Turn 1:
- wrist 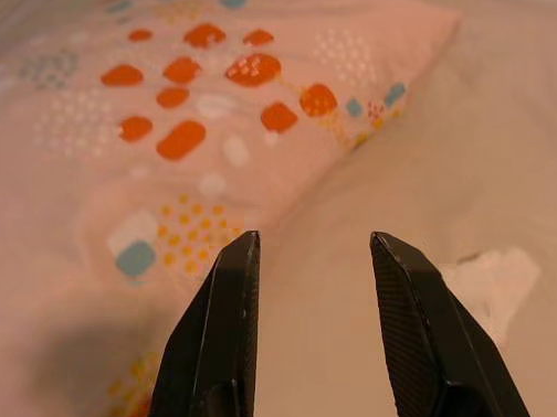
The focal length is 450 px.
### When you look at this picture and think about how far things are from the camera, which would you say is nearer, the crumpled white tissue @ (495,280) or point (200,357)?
point (200,357)

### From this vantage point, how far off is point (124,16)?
40.3 cm

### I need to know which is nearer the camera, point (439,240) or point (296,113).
point (296,113)

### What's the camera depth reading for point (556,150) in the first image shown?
51.2 cm

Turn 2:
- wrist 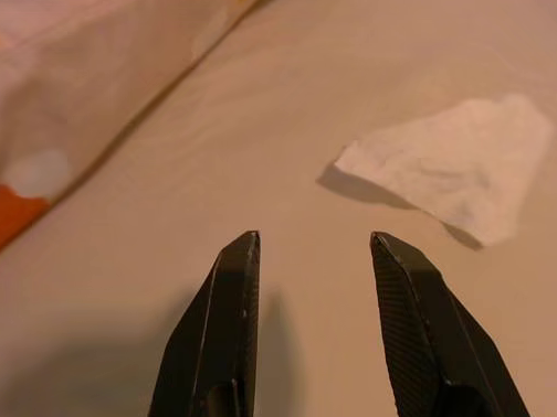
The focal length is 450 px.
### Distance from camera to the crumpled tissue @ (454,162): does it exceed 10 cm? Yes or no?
yes

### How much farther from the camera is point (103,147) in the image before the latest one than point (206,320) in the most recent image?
22.9 cm

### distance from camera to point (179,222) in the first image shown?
30.7 cm

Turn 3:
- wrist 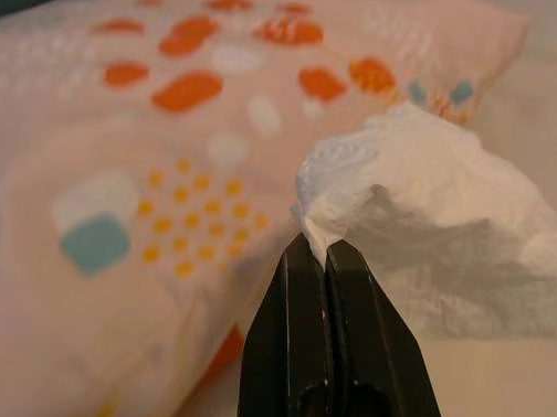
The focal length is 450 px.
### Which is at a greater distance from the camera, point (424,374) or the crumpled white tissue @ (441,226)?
the crumpled white tissue @ (441,226)

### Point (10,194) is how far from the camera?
16.8 cm

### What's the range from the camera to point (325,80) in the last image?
25.5 cm

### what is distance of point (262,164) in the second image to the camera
23.4 cm

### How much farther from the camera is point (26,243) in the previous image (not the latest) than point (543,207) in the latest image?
6.3 cm

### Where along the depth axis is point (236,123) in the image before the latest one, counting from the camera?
24.9 cm

